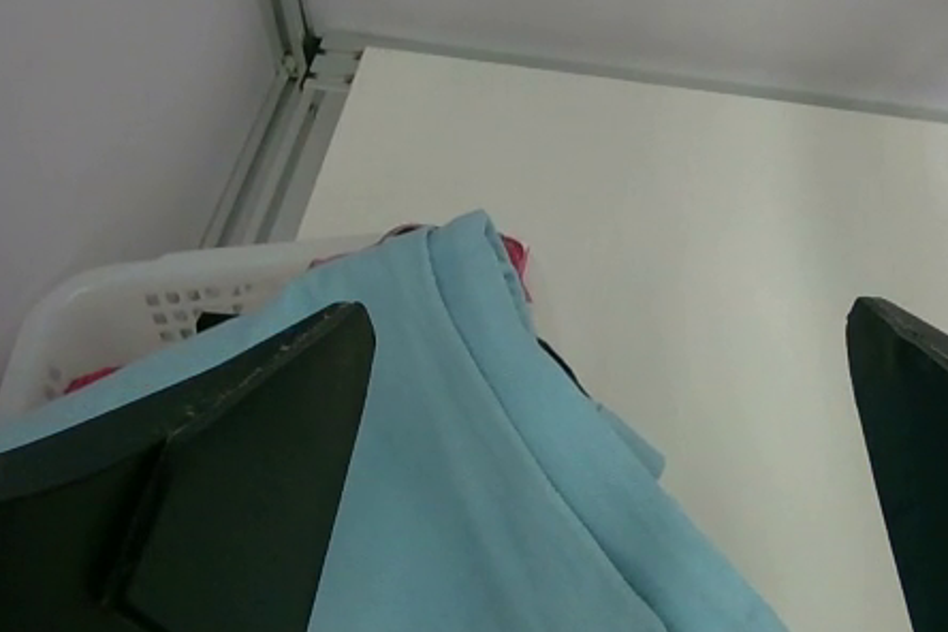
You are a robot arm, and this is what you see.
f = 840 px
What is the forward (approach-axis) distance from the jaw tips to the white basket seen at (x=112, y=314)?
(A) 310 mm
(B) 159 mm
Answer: B
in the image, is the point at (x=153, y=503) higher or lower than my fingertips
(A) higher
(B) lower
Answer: B
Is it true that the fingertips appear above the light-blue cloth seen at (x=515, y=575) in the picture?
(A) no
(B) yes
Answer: B
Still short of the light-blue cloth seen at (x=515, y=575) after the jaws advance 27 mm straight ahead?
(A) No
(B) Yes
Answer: A
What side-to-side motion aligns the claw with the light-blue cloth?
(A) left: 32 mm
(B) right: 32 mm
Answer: A
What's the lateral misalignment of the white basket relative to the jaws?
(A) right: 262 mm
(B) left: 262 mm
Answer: B
